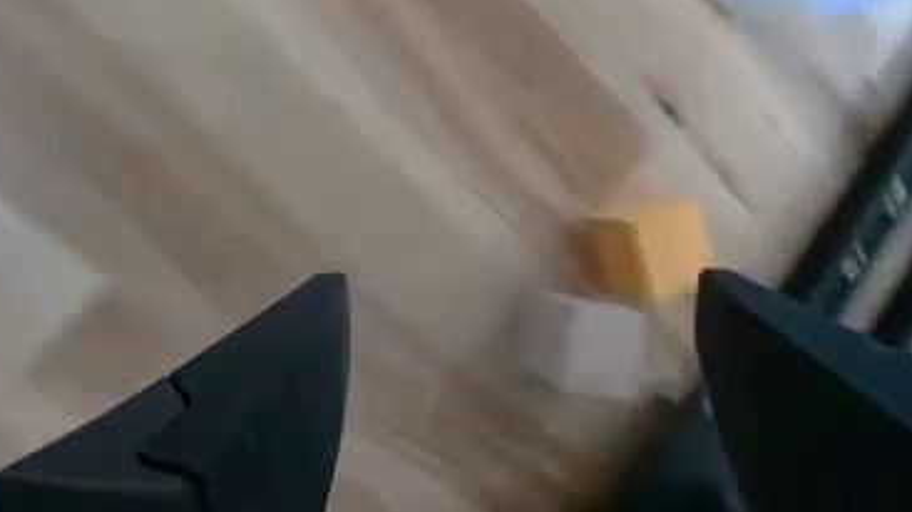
**Question:** Relative to the gripper, is the orange block seen at (647, 247) positioned on the left or the right in this image?
**Answer:** right

**Question:** Moving forward 37 centimetres, would the gripper's fingertips go farther than the orange block seen at (647, 247)? True or false?
**Answer:** true

